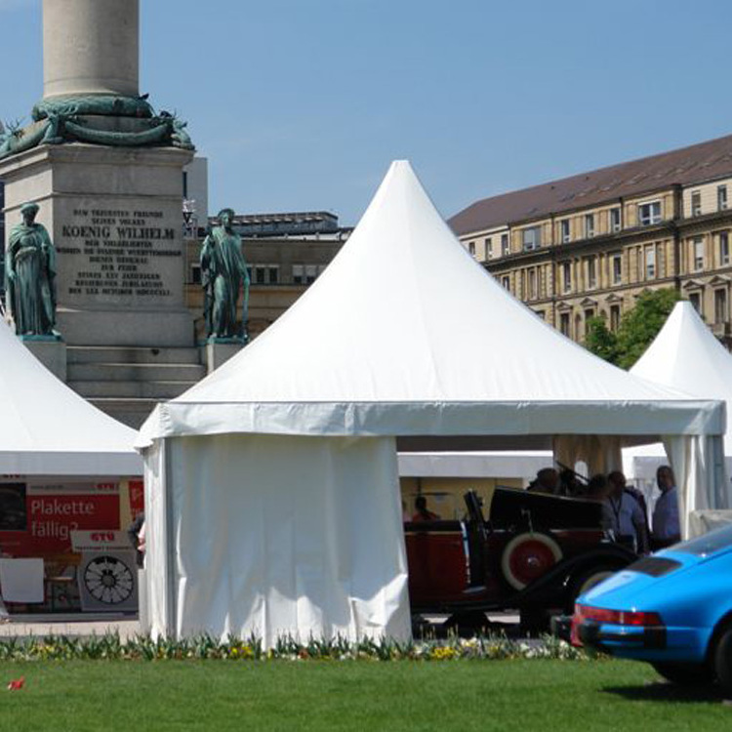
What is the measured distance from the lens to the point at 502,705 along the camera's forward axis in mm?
17625

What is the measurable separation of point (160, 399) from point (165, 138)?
470 centimetres

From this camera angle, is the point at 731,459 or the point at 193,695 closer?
the point at 193,695

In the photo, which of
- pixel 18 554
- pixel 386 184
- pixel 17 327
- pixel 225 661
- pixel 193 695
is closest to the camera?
pixel 193 695

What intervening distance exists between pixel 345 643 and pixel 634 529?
19.6 ft

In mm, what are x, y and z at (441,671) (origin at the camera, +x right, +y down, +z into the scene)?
(607, 2457, 20375)

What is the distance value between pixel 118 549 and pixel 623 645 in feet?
52.8

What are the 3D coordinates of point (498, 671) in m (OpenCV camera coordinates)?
(1.06, 2.45, 20.42)

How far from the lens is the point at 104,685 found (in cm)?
1938

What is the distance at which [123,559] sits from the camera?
33.0 m

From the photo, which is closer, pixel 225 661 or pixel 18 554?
pixel 225 661

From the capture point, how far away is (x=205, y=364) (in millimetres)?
42438

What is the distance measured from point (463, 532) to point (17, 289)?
54.1 ft

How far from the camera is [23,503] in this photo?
3347 centimetres

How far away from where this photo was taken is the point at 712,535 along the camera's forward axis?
18719 millimetres

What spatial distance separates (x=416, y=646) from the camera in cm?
2255

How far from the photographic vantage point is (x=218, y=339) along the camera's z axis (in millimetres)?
42375

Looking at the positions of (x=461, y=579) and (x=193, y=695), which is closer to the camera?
(x=193, y=695)

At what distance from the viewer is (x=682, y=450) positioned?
24547 millimetres

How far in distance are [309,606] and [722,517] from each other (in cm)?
404

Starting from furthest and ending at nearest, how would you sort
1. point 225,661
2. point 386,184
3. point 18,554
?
point 18,554
point 386,184
point 225,661

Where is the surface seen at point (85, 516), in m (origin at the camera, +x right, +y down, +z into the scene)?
(-3.74, 2.01, 33.78)

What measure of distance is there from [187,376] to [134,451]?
11.8m
